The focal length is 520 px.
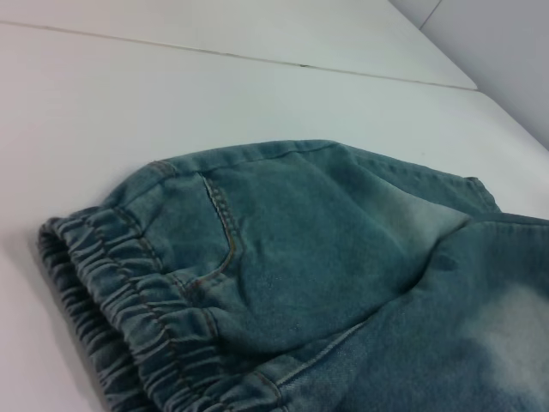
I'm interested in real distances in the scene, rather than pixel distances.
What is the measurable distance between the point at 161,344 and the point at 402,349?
151mm

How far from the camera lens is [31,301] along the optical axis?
23.5 centimetres

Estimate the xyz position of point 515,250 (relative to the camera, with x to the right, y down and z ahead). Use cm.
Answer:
(22.1, 3.7, 47.4)

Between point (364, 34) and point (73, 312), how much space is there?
0.679 meters

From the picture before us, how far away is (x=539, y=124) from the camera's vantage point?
0.875m

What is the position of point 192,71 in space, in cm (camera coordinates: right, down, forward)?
(-6.6, -11.8, 45.1)

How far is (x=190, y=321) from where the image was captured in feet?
0.795

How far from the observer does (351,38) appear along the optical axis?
747 mm

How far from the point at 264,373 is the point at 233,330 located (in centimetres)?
2.6

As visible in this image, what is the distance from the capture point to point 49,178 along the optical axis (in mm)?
289

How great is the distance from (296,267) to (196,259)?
0.068 meters

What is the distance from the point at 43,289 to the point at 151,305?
0.050 meters

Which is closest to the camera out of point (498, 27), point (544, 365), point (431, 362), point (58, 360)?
point (58, 360)

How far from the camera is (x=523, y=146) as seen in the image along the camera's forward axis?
2.604 feet

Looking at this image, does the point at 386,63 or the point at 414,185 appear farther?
the point at 386,63

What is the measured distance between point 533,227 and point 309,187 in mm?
237

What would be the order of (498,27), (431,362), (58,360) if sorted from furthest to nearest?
(498,27) → (431,362) → (58,360)

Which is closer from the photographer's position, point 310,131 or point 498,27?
point 310,131

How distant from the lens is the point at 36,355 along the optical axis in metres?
0.220

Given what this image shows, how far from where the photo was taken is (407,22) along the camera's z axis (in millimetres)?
991

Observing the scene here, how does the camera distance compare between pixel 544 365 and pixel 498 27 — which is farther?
pixel 498 27

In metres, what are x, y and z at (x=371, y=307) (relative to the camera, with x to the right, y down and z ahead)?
(0.062, 0.060, 0.319)

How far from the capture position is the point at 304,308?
0.975 feet
